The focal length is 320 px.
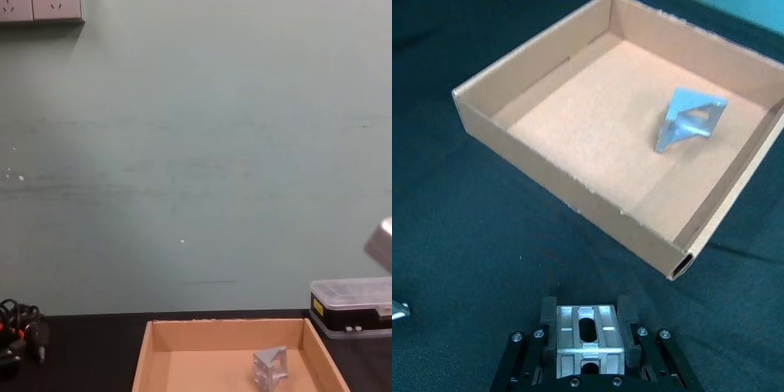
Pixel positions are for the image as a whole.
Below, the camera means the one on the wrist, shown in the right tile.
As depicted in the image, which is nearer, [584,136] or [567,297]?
[567,297]

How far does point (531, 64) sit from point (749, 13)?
29.1cm

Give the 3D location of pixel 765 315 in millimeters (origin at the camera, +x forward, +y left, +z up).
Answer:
(206, -109, -74)

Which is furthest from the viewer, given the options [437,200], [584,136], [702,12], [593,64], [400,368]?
[702,12]

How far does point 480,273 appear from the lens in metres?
0.201

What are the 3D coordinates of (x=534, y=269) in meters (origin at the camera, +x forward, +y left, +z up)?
(0.206, 0.035, -0.047)

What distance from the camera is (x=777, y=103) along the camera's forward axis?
297 millimetres

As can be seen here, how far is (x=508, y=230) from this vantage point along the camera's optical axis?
21.9 centimetres

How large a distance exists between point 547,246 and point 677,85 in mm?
204

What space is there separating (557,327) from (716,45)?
277 mm

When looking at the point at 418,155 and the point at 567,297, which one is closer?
the point at 567,297

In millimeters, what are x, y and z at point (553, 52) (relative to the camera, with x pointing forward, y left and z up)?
(296, 32, 133)

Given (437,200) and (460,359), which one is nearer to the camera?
(460,359)

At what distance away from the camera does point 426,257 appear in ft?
0.666

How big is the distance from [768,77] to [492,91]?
0.236 m

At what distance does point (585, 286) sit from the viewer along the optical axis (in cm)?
20.4

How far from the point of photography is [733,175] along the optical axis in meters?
0.244

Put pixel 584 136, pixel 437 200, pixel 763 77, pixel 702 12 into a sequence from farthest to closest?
pixel 702 12 > pixel 763 77 > pixel 584 136 > pixel 437 200

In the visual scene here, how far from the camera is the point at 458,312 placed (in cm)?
18.8

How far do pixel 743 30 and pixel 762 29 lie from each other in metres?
0.022

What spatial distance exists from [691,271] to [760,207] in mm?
80

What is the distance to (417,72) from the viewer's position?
0.295m

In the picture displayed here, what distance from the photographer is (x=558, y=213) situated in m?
0.229
